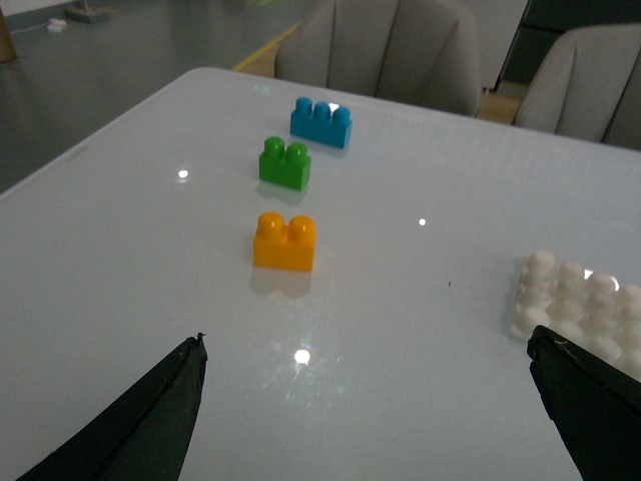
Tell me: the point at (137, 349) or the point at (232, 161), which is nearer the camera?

The point at (137, 349)

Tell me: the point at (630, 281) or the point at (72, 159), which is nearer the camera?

The point at (630, 281)

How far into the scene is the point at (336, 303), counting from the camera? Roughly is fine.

40 cm

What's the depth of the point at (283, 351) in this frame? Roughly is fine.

36 cm

